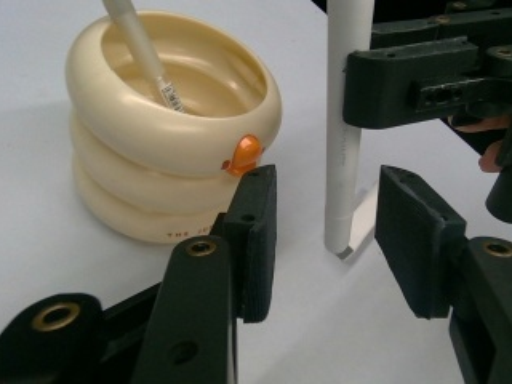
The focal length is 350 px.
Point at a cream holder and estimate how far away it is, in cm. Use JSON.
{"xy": [160, 159], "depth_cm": 14.8}
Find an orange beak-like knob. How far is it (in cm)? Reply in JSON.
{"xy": [248, 151], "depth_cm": 16.0}
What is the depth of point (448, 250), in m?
0.064
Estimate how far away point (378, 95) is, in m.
0.104
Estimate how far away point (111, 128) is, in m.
0.143
